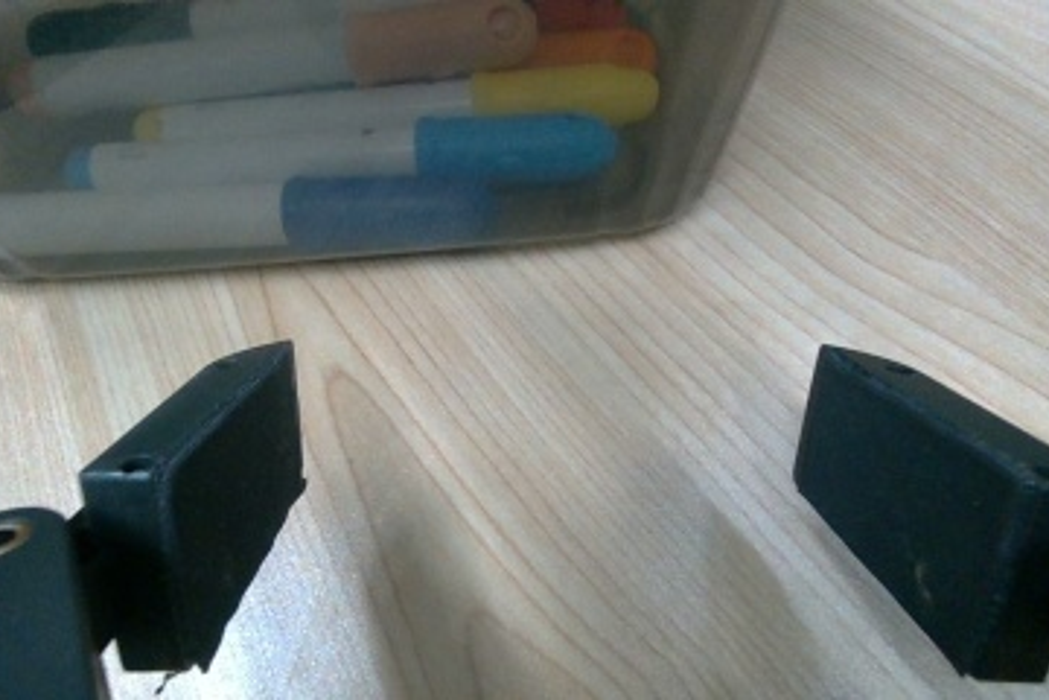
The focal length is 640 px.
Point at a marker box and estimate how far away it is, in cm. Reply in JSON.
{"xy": [141, 135], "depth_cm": 13.3}
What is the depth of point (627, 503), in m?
0.12
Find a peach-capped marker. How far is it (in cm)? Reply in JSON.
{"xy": [432, 39], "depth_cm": 11.8}
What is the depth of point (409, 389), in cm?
13.8
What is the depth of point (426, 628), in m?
0.11
